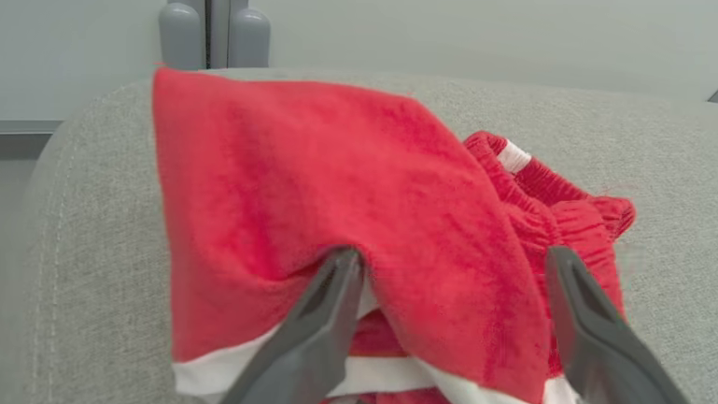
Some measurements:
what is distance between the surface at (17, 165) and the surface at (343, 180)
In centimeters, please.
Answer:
64.4 centimeters
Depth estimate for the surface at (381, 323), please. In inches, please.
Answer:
4.9 inches
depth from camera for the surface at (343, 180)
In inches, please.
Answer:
4.7 inches
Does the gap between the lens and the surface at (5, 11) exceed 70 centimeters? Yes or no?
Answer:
no
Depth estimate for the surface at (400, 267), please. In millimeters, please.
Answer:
113 millimeters
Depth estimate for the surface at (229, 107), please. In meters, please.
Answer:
0.134 meters
